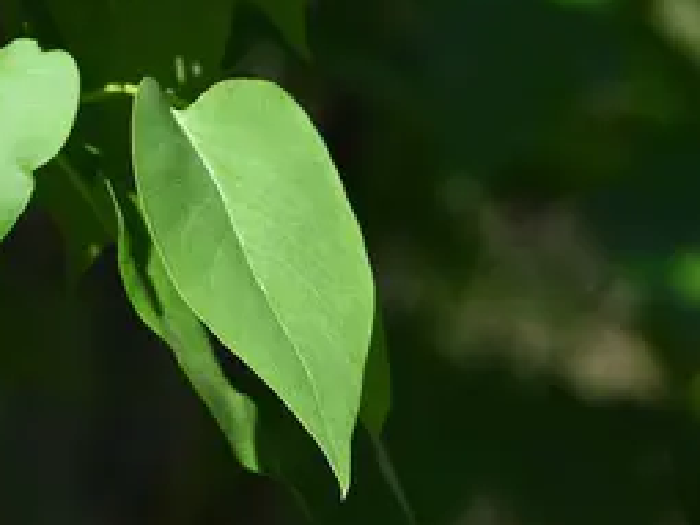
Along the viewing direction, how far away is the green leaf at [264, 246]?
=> 57.6 centimeters
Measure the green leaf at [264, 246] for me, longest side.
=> 7.2 centimeters
